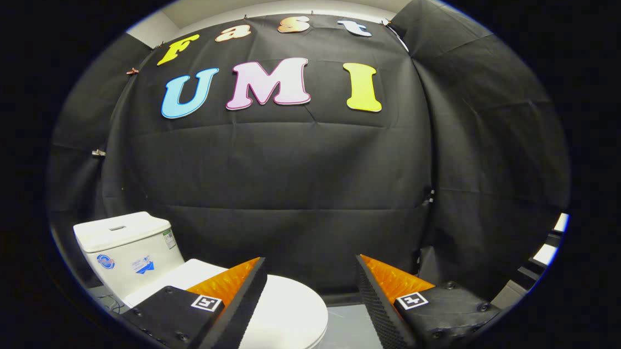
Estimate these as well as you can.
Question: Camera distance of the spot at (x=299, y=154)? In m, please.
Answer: 0.694 m

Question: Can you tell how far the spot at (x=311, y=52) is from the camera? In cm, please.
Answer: 68.2 cm

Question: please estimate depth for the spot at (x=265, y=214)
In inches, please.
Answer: 27.0 in

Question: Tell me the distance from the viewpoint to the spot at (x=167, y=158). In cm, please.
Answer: 63.2 cm

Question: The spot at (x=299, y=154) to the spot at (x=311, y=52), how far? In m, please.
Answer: 0.594 m

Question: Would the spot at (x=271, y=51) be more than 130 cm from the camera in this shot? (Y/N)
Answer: N

